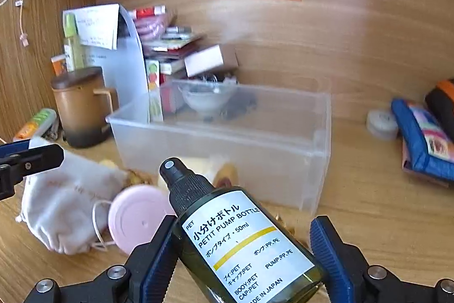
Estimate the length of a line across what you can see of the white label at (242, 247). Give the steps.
Real size: about 2.6 cm
Edges: (213, 271), (273, 223)
Size in the image = sqrt((273 - 213)^2 + (271 - 223)^2) = 77 px
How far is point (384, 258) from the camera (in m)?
0.21
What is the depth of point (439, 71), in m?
0.35
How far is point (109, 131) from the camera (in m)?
0.40
